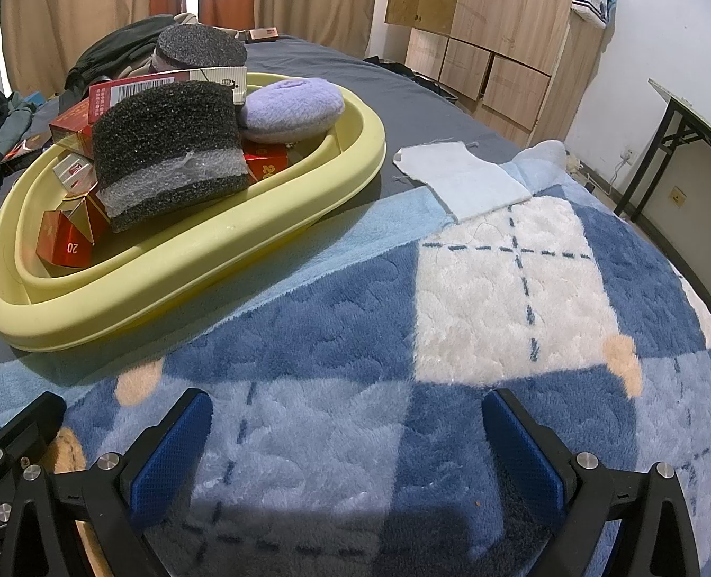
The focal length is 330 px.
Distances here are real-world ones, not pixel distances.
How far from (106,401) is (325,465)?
11.3 centimetres

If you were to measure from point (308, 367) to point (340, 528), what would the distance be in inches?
2.89

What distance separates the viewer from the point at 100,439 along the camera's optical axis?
0.109 meters

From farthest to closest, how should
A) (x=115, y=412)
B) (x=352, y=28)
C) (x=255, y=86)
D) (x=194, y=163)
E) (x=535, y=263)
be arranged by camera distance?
(x=352, y=28) > (x=255, y=86) > (x=535, y=263) > (x=194, y=163) > (x=115, y=412)

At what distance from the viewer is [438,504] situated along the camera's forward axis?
10.9 cm

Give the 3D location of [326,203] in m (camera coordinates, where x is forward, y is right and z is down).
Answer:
(0.169, -0.015, -0.045)

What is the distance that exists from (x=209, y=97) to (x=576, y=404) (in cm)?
26.2

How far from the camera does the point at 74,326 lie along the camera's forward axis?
0.338 feet

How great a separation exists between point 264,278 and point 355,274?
0.050 m

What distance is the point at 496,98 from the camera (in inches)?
57.48

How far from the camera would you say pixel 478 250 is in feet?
0.678

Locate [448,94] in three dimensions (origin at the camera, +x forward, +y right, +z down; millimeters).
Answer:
(1596, 534, -1113)

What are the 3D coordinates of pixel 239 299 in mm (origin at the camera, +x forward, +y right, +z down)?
(167, -61, 6)

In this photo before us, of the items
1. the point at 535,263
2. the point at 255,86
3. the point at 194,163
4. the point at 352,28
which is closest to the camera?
the point at 194,163

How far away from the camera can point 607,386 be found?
0.142 m

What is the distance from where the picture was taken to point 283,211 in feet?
0.501

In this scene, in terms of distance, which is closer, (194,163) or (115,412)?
(115,412)

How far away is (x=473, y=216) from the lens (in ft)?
0.755

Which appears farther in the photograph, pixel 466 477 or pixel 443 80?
pixel 443 80

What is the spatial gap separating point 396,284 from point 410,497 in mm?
111

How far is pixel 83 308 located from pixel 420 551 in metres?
0.171

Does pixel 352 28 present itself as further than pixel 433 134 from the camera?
Yes

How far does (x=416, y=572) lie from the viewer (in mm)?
89
